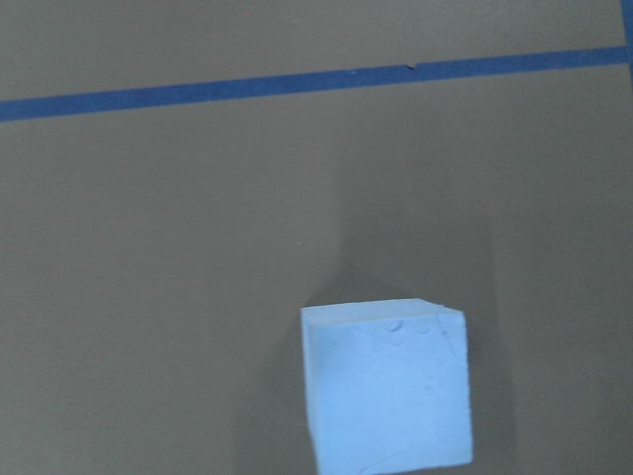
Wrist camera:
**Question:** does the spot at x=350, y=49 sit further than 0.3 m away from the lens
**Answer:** no

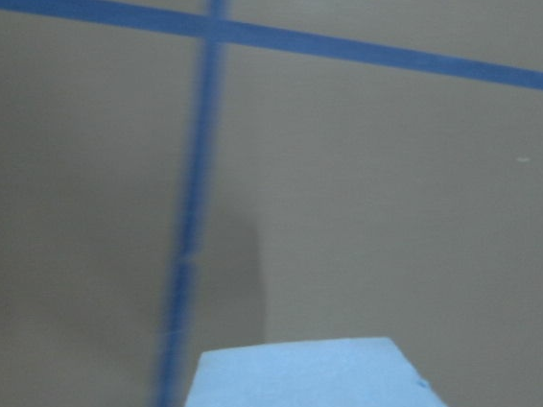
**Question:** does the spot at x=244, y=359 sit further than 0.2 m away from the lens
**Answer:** no

